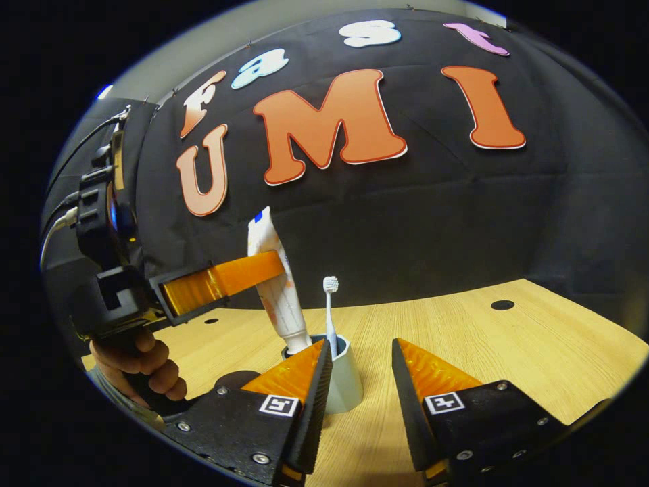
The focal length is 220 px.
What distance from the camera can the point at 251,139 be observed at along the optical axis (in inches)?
20.02

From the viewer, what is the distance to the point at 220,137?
53.5cm

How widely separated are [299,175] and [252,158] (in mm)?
157

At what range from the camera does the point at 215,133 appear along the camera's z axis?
0.537 meters

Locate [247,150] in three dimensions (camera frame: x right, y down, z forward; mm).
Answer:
(-219, -287, 520)

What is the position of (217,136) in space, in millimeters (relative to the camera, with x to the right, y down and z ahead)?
(-349, -375, 537)

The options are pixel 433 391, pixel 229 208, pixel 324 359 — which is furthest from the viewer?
pixel 229 208

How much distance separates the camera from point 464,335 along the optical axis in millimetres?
240

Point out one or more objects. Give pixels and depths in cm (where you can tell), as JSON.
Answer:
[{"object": "toothpaste", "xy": [276, 291]}, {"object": "toothbrush", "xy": [328, 312]}, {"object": "cup", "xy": [343, 386], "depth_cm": 16.5}]

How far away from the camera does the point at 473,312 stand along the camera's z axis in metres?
0.298

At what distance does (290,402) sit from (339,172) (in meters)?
0.479

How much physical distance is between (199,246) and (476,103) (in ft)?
3.086

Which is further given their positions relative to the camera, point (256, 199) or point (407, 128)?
point (256, 199)

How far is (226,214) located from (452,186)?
601 mm

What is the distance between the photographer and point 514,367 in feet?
0.416

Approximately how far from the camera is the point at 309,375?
0.317 feet

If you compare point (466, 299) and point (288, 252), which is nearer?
point (466, 299)

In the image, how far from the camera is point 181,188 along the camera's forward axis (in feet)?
2.057
